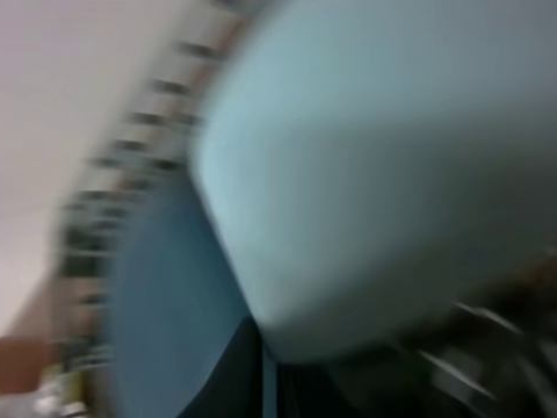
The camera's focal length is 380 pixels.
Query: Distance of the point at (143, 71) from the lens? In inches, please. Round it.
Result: 16in
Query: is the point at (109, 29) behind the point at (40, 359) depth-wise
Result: no
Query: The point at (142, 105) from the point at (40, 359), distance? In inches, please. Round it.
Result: 23in
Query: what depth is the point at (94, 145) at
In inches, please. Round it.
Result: 19in
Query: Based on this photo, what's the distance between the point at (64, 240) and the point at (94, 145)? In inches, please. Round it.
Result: 6in
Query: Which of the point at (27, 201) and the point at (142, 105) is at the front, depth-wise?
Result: the point at (142, 105)
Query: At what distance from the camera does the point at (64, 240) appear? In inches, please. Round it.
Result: 16in
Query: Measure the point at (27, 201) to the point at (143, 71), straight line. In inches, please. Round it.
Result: 12in
